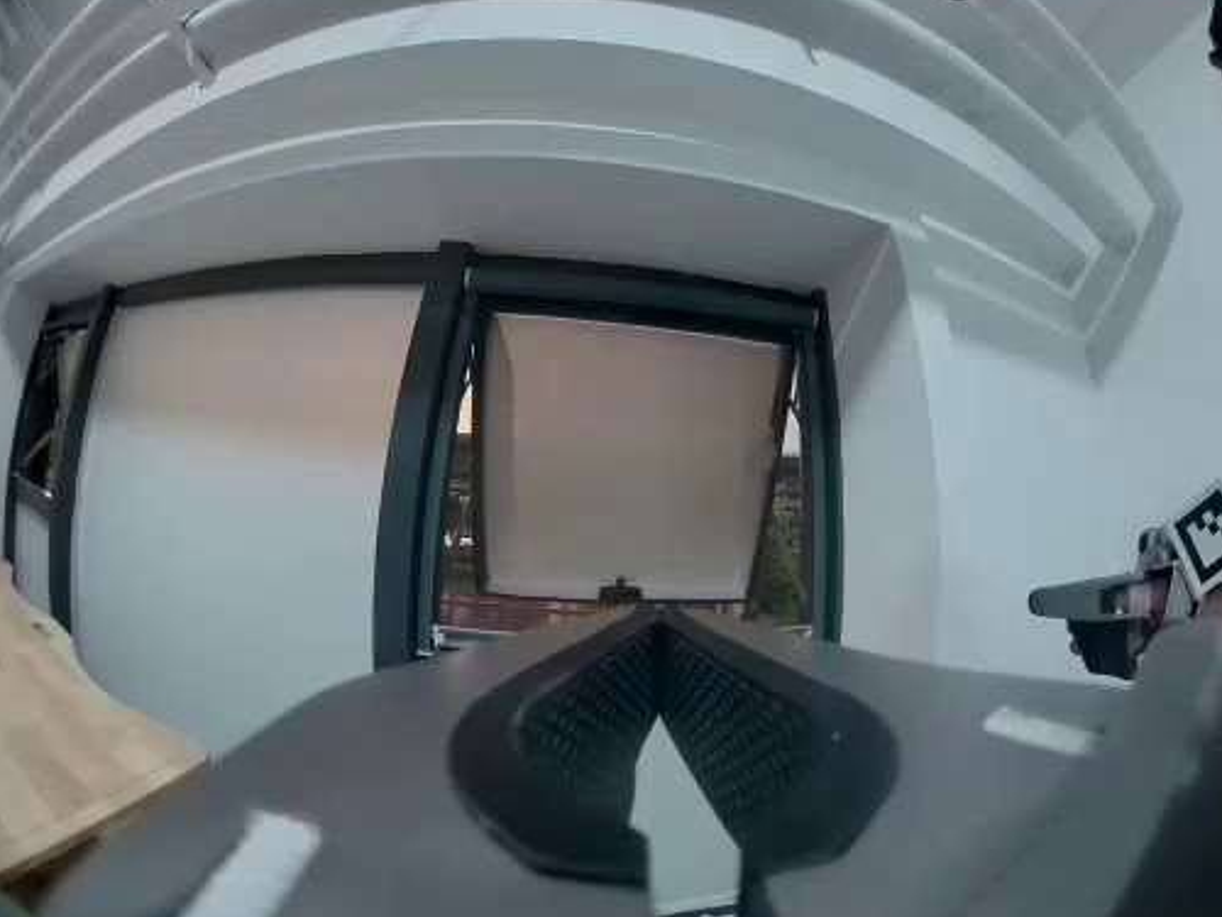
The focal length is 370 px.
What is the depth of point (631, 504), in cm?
101.9
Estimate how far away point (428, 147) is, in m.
0.515
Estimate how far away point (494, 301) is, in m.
0.822
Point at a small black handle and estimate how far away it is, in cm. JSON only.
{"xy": [619, 592], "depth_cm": 103.4}
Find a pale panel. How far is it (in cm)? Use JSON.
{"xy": [619, 453], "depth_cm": 99.2}
